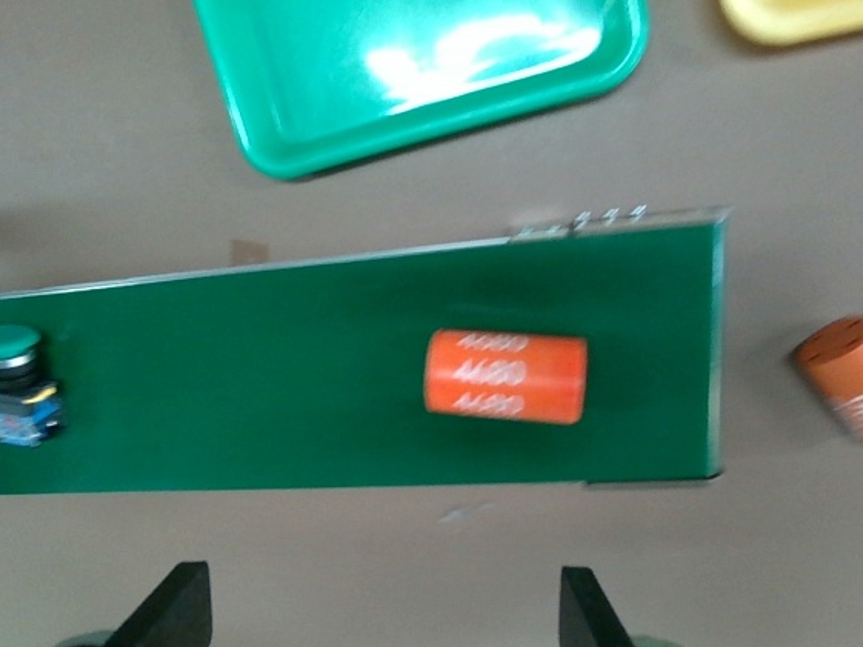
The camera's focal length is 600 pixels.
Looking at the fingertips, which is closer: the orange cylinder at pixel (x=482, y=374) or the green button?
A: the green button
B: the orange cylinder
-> B
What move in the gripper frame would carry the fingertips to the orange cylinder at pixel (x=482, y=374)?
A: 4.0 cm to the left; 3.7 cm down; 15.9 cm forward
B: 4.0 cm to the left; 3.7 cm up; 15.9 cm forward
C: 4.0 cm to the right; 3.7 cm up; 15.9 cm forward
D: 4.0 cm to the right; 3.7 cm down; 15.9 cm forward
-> C
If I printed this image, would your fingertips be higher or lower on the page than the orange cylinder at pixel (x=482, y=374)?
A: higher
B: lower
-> B
